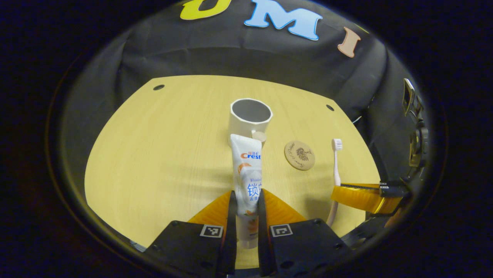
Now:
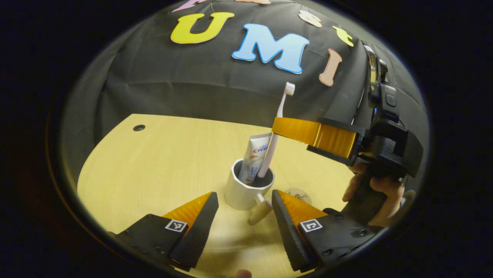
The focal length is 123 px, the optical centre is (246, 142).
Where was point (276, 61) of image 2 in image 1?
[290, 28]
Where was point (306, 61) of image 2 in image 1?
[322, 31]
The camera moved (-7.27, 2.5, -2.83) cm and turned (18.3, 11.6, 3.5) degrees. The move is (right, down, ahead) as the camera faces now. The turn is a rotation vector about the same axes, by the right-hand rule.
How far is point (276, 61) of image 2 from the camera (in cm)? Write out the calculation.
Same point in image 1: (290, 28)
Lens distortion: too large to triangulate
Estimated depth ≈ 49.3 cm
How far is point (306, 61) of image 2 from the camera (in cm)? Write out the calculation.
Same point in image 1: (322, 31)
Lens distortion: too large to triangulate
Estimated depth ≈ 49.3 cm
